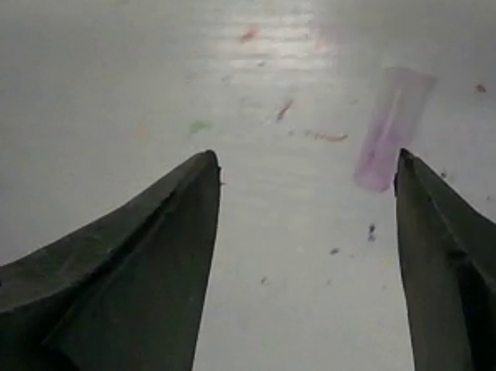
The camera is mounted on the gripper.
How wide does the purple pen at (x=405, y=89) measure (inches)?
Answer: 0.6 inches
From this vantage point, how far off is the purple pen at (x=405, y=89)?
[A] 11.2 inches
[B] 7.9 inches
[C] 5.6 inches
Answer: B
